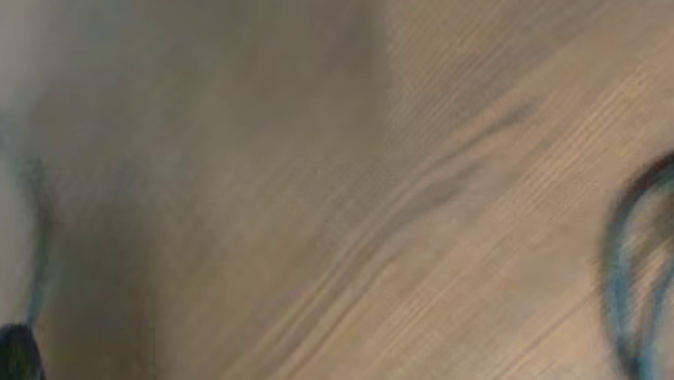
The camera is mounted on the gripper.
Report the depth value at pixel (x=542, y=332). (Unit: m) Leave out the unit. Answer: 0.316
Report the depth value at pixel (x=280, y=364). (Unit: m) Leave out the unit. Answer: 0.408
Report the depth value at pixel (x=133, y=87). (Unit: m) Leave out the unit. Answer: 0.420
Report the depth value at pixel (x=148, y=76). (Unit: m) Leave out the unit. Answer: 0.412
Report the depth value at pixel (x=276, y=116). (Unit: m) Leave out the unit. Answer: 0.368
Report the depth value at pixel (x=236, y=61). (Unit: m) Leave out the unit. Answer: 0.374
